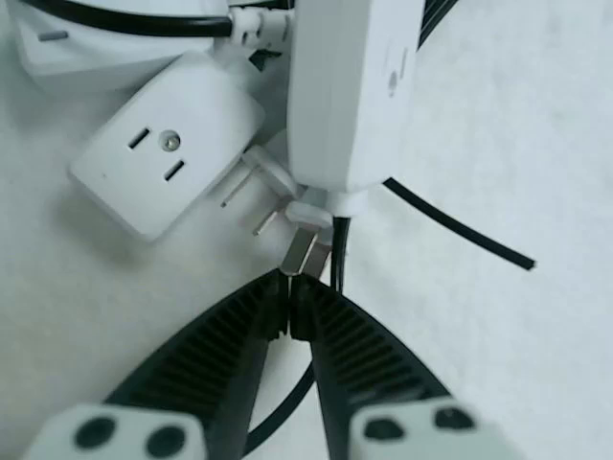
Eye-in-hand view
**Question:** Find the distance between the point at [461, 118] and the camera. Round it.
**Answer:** 0.15 m

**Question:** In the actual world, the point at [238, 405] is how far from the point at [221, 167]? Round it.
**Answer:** 0.06 m

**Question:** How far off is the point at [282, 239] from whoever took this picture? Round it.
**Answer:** 0.13 m

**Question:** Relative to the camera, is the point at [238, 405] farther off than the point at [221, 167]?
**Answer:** no

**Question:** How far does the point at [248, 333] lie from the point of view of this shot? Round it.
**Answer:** 0.10 m

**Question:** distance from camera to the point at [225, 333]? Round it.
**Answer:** 0.10 m

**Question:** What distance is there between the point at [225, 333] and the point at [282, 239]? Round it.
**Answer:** 0.04 m

